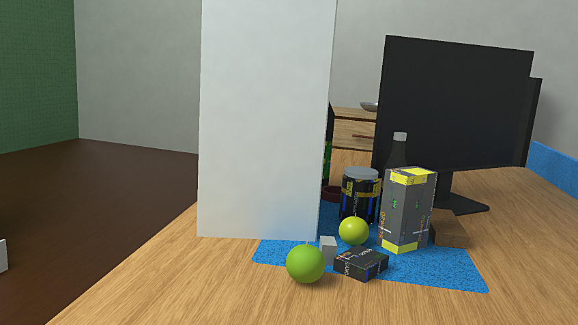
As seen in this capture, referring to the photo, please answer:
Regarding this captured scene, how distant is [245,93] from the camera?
2.905 ft

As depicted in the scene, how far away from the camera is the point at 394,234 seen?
3.056 feet

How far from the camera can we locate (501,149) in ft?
4.465

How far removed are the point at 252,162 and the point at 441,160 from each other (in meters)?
0.597

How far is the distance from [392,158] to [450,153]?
0.280 meters

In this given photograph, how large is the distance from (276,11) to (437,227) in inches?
23.51

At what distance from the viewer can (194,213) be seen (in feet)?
3.564

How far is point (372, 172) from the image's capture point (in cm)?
106.8

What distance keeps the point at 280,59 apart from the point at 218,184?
0.943 ft

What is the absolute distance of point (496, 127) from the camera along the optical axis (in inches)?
52.11

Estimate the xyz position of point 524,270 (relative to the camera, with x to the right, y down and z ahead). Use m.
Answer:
(0.479, 0.220, 0.901)

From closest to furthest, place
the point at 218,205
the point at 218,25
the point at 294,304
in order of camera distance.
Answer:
the point at 294,304, the point at 218,25, the point at 218,205

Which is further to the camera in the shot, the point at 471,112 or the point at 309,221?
the point at 471,112

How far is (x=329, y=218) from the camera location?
3.660 ft

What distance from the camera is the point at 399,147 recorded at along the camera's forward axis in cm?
105.7

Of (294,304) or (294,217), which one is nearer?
(294,304)

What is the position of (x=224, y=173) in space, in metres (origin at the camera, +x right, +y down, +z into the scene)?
(-0.135, 0.024, 0.922)
